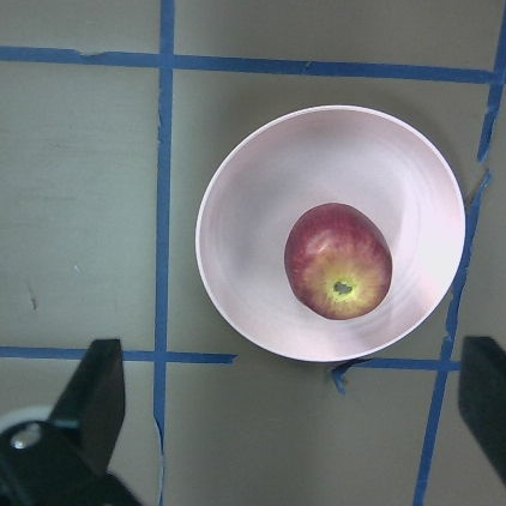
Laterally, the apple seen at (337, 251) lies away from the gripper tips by 4.0 centimeters right.
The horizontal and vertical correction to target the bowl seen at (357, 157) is 6.2 centimeters right and 2.9 centimeters up.
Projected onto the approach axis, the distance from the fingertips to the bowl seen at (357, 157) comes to 26.5 centimeters.
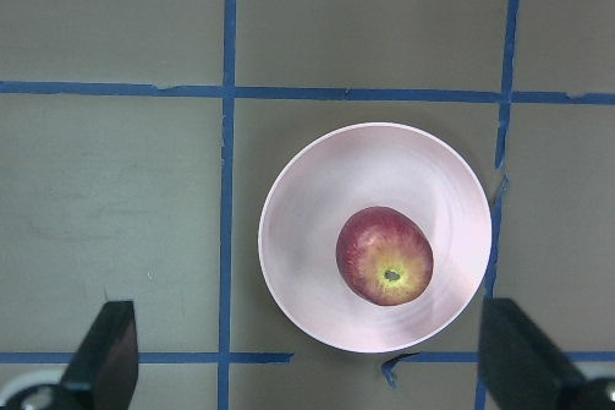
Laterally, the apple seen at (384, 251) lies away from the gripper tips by 7.1 centimeters right.
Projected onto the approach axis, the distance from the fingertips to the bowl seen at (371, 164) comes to 33.3 centimeters.
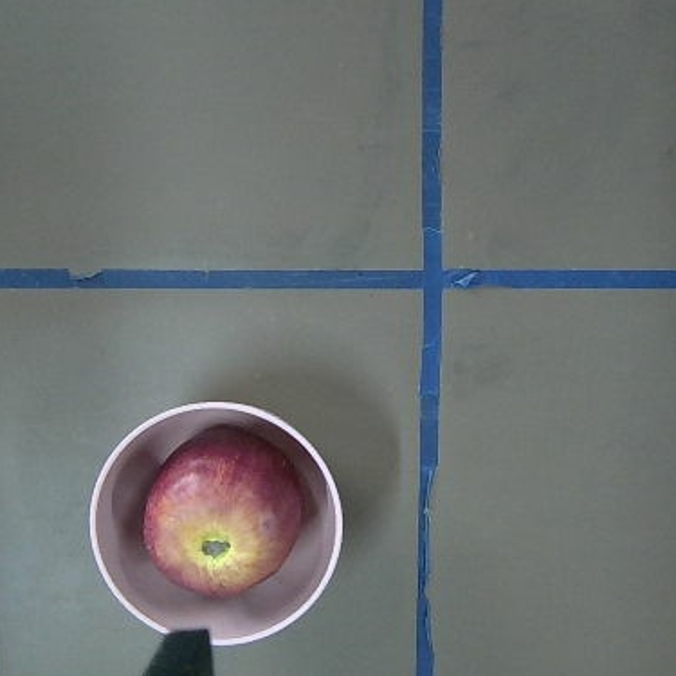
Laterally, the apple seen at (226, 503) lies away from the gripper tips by 9.3 centimeters left.
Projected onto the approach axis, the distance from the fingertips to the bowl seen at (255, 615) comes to 24.9 centimeters.
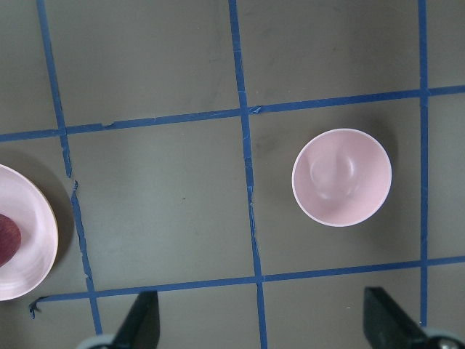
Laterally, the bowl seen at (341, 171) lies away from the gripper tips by 12.9 centimeters right.
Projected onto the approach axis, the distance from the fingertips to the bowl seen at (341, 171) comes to 29.4 centimeters.
